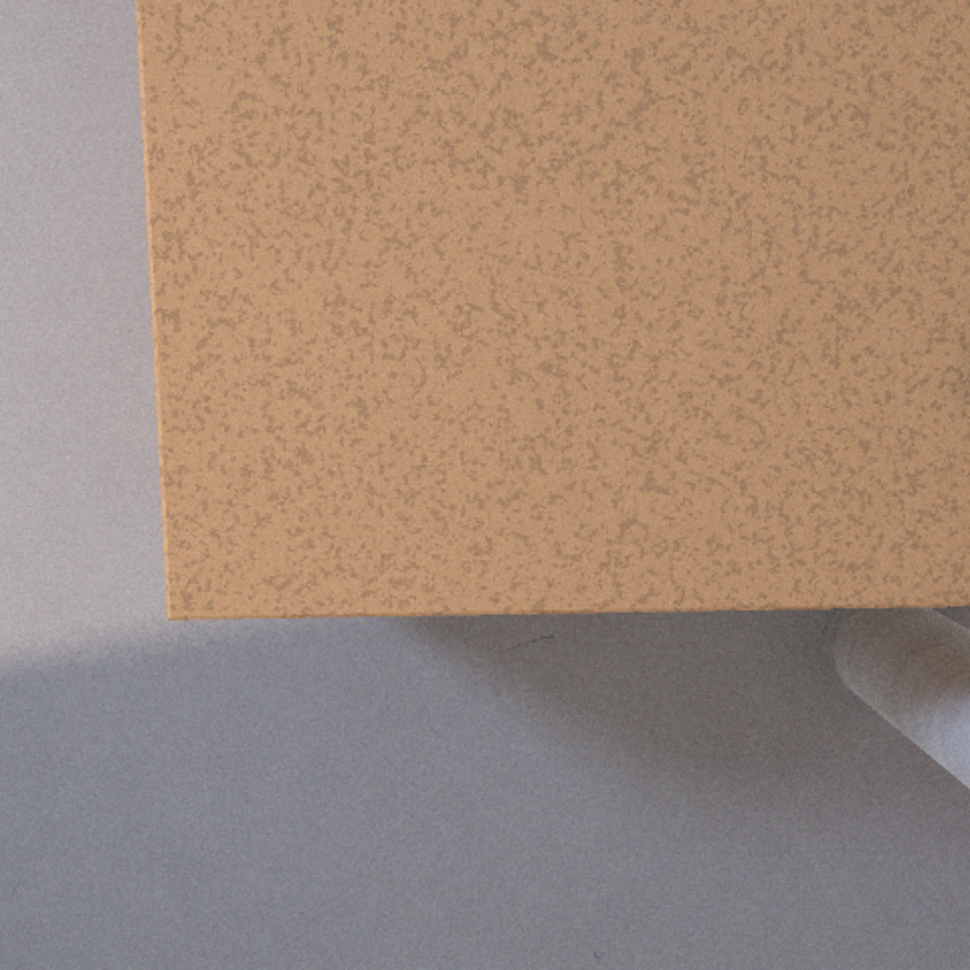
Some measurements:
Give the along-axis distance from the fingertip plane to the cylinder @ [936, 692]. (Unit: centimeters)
around 14.9 centimeters

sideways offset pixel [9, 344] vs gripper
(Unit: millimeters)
left by 101 millimeters

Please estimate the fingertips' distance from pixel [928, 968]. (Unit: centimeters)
around 28.4 centimeters

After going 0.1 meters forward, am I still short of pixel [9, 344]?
yes

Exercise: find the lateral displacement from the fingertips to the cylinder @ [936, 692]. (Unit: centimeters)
right by 11.1 centimeters

